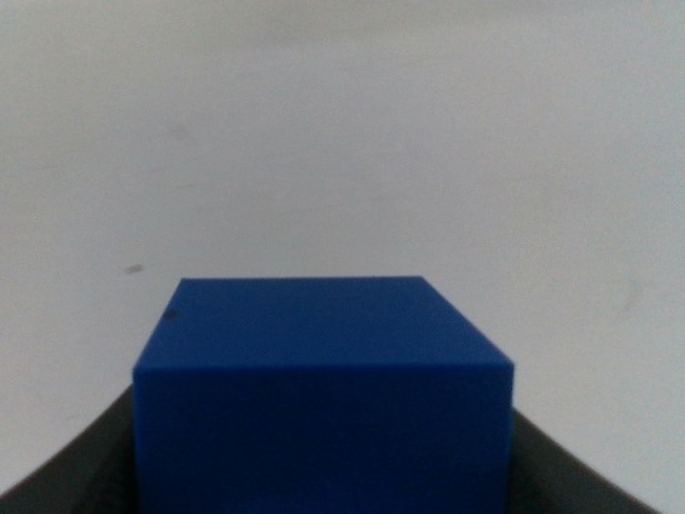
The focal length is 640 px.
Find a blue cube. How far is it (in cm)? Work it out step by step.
Position in the image: (323, 384)
Edge pixels: (134, 395), (511, 395)
Apparent span = 511 - 134 = 377 px
True span ≈ 5.2 cm
Distance = focal length · true span / apparent span = 640 · 5.2 / 377 = 8.8 cm
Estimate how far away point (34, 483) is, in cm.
8.2
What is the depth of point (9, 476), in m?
0.27
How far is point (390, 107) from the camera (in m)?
0.27
